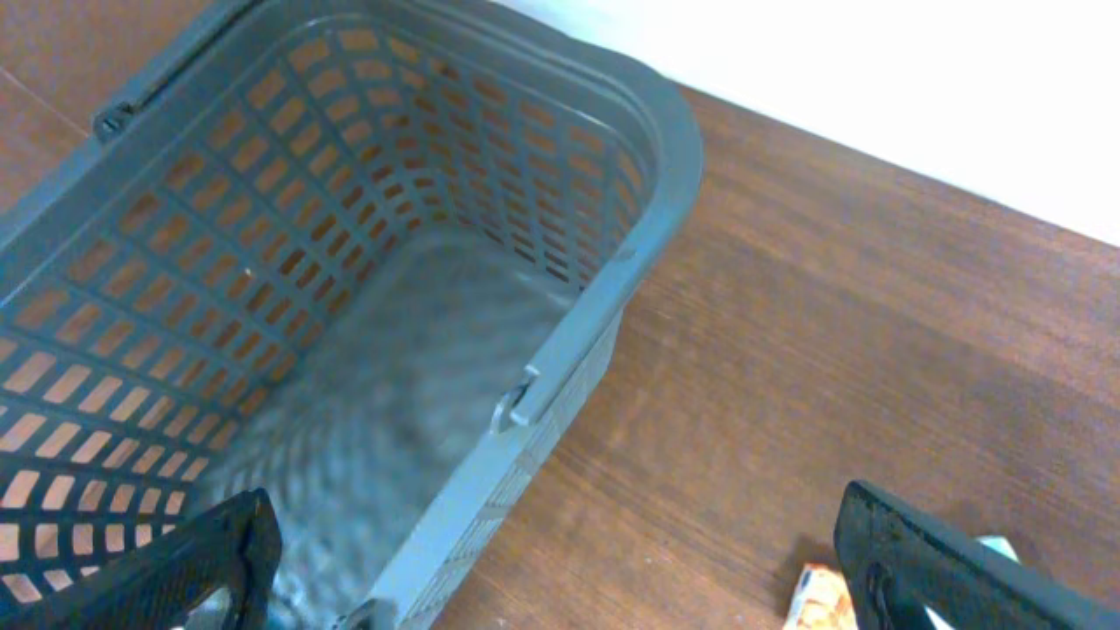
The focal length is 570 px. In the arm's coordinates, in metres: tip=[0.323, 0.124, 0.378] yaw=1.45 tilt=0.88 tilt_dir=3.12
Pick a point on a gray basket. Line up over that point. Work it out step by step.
Gray basket: at (324, 265)
Spot straight below the gripper: (615, 558)
Gap right in the picture: about -0.234 m
Gap up in the picture: about 0.222 m
Picture right, in the arm's axes = (cos(yaw), sin(yaw)) = (cos(1.45), sin(1.45)) = (0.121, 0.993)
Picture up, in the arm's axes = (-sin(yaw), cos(yaw)) = (-0.993, 0.121)
Move = gap right * picture right + gap up * picture up = -0.234 * (0.121, 0.993) + 0.222 * (-0.993, 0.121) = (-0.249, -0.206) m
New position = tip + move = (0.323, 0.124) + (-0.249, -0.206) = (0.074, -0.082) m
Length of the move = sqrt((-0.249)^2 + (-0.206)^2) = 0.323 m
Already lined up (within 0.02 m)? 0.323 >= 0.02, so no
